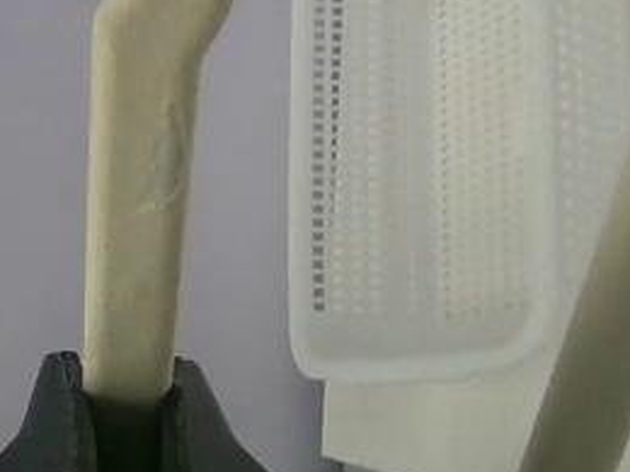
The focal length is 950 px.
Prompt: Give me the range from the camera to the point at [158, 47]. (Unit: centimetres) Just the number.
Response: 10.1

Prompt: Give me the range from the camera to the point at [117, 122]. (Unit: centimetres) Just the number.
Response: 10.4

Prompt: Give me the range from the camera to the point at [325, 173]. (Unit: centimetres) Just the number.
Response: 71.5

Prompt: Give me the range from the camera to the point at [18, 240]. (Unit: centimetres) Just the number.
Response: 76.2

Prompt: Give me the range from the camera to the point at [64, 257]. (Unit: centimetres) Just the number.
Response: 78.1

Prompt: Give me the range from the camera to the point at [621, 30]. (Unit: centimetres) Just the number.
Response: 56.0

